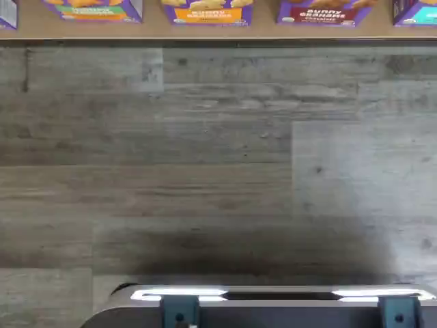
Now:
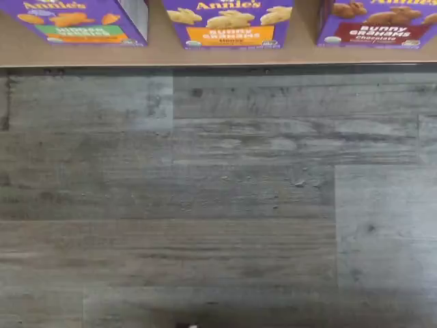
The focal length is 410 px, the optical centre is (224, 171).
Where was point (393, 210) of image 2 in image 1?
[336, 155]
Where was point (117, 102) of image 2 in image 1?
[117, 69]
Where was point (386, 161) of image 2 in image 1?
[332, 118]
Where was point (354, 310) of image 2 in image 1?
[304, 233]
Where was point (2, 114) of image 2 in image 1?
[22, 79]
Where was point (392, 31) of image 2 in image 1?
[331, 13]
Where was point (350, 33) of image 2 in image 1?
[300, 14]
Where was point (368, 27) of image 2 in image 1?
[312, 10]
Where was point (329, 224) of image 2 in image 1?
[287, 167]
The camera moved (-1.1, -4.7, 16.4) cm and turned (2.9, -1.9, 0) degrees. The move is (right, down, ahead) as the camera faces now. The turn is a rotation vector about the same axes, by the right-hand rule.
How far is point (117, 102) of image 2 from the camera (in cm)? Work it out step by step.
In image 1: (117, 69)
Lens distortion: small
With the camera's turn undone = (117, 69) rotated by (-2.9, 1.9, 0) degrees = (133, 92)
Disparity in x = 133 - 117 = 16 px
Pixels from centre = 133 - 224 = -91 px
Depth = (focal length * move right - pixels from centre * move ahead) / disparity = (410 * (-1.1) - (-91) * 16.4) / 16 = (-451 - (-1492.4)) / 16 = 1041.4 / 16 = 65.1 cm
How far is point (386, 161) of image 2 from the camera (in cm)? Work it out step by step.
In image 1: (332, 118)
Lens distortion: small
With the camera's turn undone = (332, 118) rotated by (-2.9, 1.9, 0) degrees = (346, 139)
Disparity in x = 346 - 386 = -40 px
Pixels from centre = 346 - 224 = 122 px
Depth = (focal length * move right - pixels from centre * move ahead) / disparity = (410 * (-1.1) - 122 * 16.4) / (-40) = (-451 - 2000.8) / (-40) = -2451.8 / (-40) = 61.3 cm
